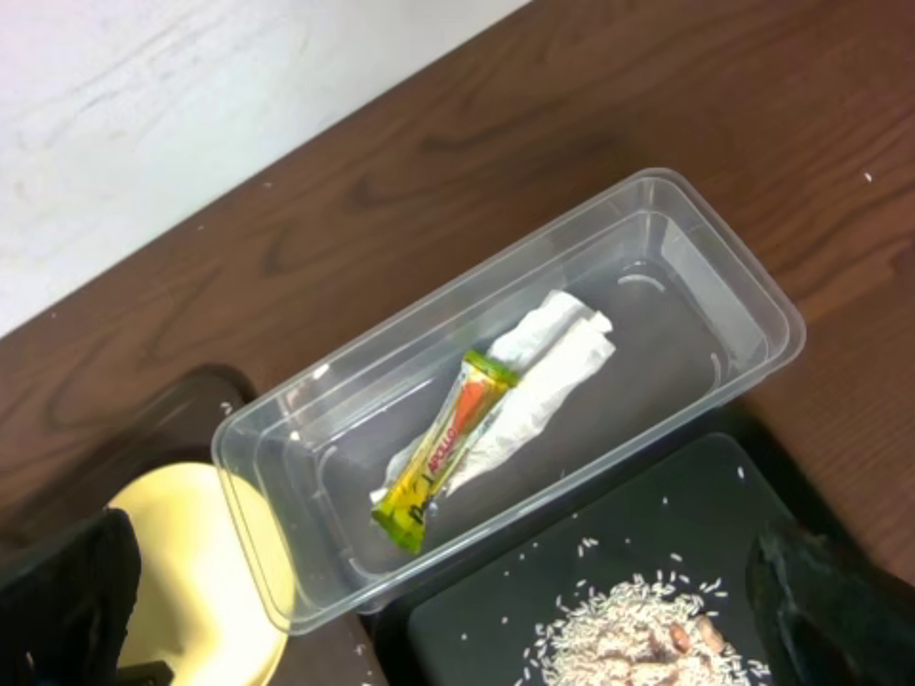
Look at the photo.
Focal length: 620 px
Input: How much left-right adjustment before the fingers are lined up with the orange-and-green wrapper seen at <485, 382>?
A: 3 centimeters to the left B: 3 centimeters to the right
Output: B
Input: Teleop check — nudging the hand 20 centimeters forward, would it still be short of the orange-and-green wrapper seen at <485, 382>?
A: No B: Yes
Output: B
